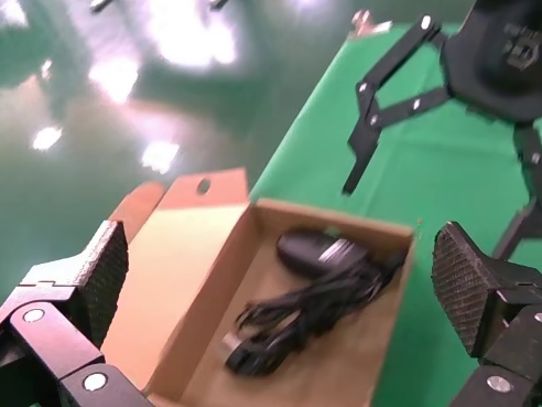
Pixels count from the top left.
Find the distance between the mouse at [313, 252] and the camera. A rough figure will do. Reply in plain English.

Roughly 507 mm from the viewpoint.

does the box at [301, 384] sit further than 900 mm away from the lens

nope

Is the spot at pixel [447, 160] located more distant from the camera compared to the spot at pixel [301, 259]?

yep

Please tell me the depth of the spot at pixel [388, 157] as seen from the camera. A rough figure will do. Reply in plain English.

Looks like 622 mm.

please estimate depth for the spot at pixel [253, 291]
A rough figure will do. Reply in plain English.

519 mm, roughly.

